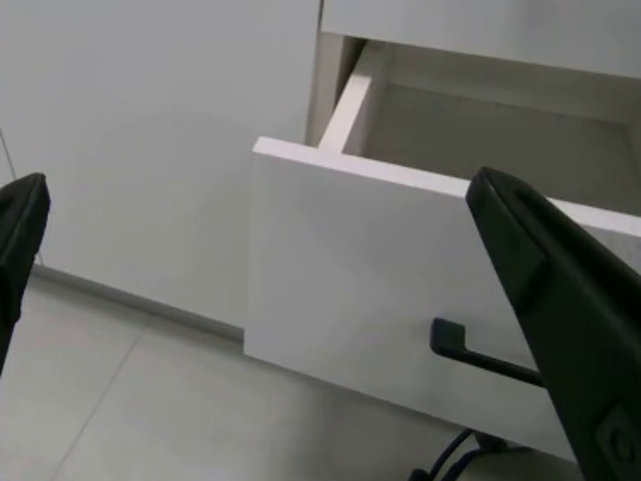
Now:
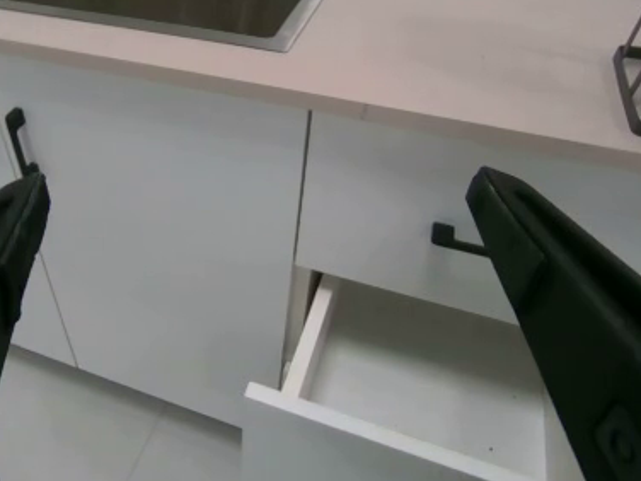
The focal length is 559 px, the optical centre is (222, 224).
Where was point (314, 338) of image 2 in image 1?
[347, 123]
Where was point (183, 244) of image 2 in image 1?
[164, 27]
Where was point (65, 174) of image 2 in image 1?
out of view
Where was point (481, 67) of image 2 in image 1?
out of view
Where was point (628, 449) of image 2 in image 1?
on the gripper
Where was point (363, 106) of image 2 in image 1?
out of view
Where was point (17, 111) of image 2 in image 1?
out of view
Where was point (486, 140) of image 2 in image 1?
out of view
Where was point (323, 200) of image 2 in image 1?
out of view
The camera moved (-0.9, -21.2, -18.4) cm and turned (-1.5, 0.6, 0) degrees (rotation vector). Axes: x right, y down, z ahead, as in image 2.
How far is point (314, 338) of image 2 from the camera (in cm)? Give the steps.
Same point in image 1: (347, 123)
Lens distortion: small
Corrected for the turn = (347, 123) rotated by (1.5, -0.6, 0) degrees = (341, 108)
Shift in y = 108 - 338 = -230 px
Pixels from centre = 108 - 224 = -116 px
Depth = (focal length · move down - pixels from centre · move ahead) / shift = (559 · (-21.2) - (-116) · (-18.4)) / (-230) = (-11850.8 - 2134.4) / (-230) = -13985.2 / (-230) = 60.8 cm
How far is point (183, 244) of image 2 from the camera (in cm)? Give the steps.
Same point in image 1: (164, 27)
Lens distortion: small
Corrected for the turn = (164, 27) rotated by (1.5, -0.6, 0) degrees = (157, 10)
Shift in y = 10 - 244 = -234 px
Pixels from centre = 10 - 224 = -214 px
Depth = (focal length · move down - pixels from centre · move ahead) / shift = (559 · (-21.2) - (-214) · (-18.4)) / (-234) = (-11850.8 - 3937.6) / (-234) = -15788.4 / (-234) = 67.5 cm
